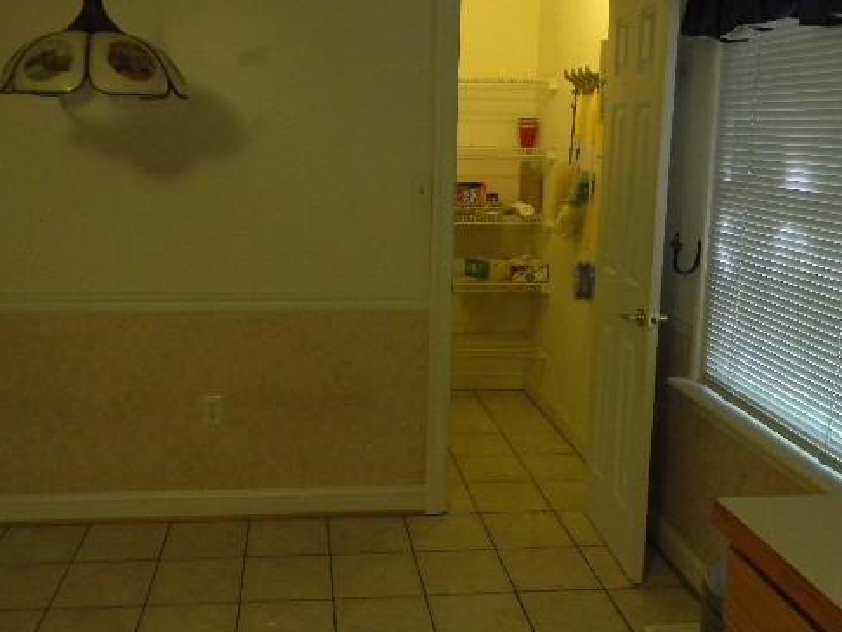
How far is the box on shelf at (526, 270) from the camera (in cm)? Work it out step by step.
Edges: (509, 270), (549, 270)
Physical size: about 22.0 cm
Size in pixels = 549 - 509 = 40 px
Focal length: about 880 px
Distance from the camera = focal length * physical size / size in pixels = 880 * 22.0 / 40 = 484.0 cm
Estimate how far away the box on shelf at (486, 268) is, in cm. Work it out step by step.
Edges: (463, 266), (508, 271)
Physical size: about 25.2 cm
Size in pixels = sqrt((508 - 463)^2 + (271 - 266)^2) = 45 px
Distance from the camera = focal length * physical size / size in pixels = 880 * 25.2 / 45 = 492.8 cm
